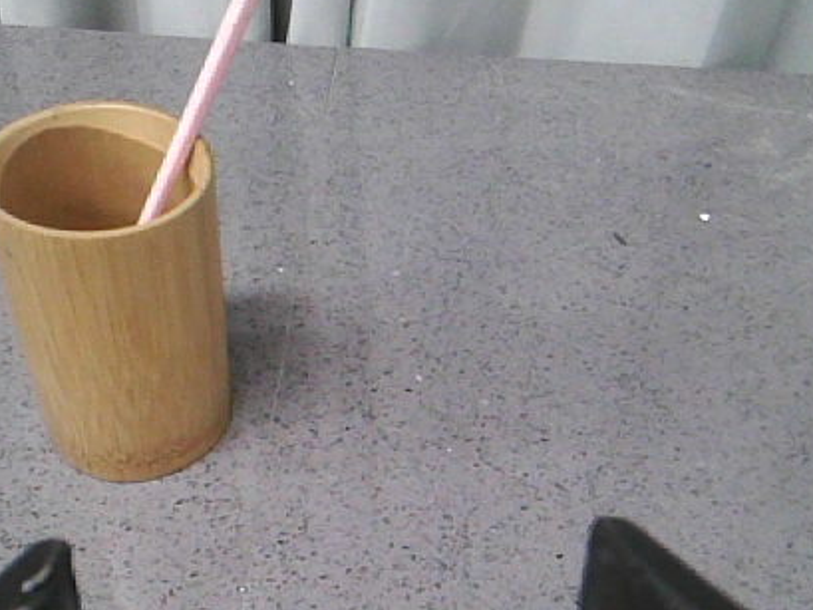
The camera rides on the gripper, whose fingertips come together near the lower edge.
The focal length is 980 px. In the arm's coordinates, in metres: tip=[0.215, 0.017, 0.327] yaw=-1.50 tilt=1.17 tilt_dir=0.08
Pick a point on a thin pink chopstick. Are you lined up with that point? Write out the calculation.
Thin pink chopstick: at (239, 14)
Going straight down, the gripper lands: below the picture
Error right in the picture ~ -0.032 m
Error up in the picture ~ 0.244 m
Picture right, in the arm's axes = (cos(yaw), sin(yaw)) = (cos(-1.50), sin(-1.50)) = (0.071, -0.997)
Picture up, in the arm's axes = (-sin(yaw), cos(yaw)) = (0.997, 0.071)
Move = error right * picture right + error up * picture up = -0.032 * (0.071, -0.997) + 0.244 * (0.997, 0.071) = (0.241, 0.049) m
Target = tip + move = (0.215, 0.017) + (0.241, 0.049) = (0.456, 0.066) m
Length of the move = sqrt(0.241**2 + 0.049**2) = 0.246 m
Lined up (within 0.02 m)? 0.246 >= 0.02, so no
